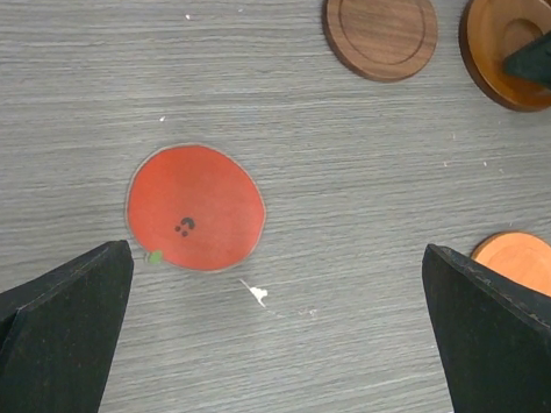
In this image, which is closer: the brown rimmed wooden coaster near (515, 9) or the orange disc near (193, 198)?
[A] the brown rimmed wooden coaster
[B] the orange disc
-> [B]
What's the minimum gripper opening that fits around the orange disc near (193, 198)?
[A] 9 cm
[B] 12 cm
-> [A]
